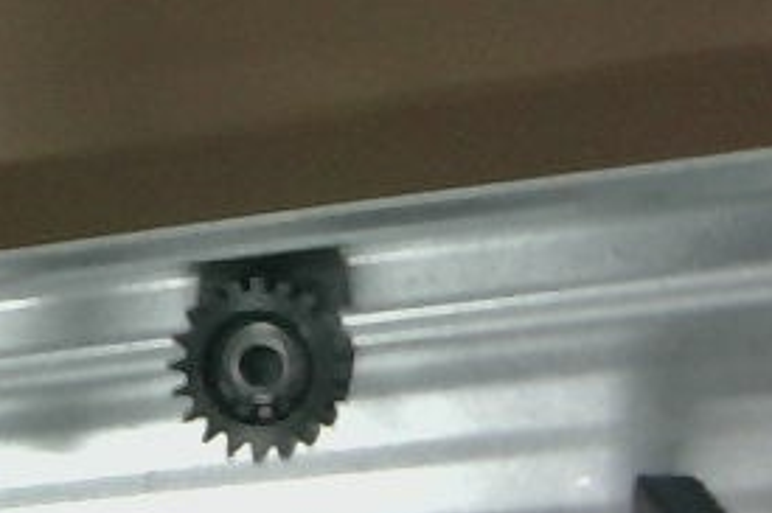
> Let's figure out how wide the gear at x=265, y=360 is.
2.0 centimeters
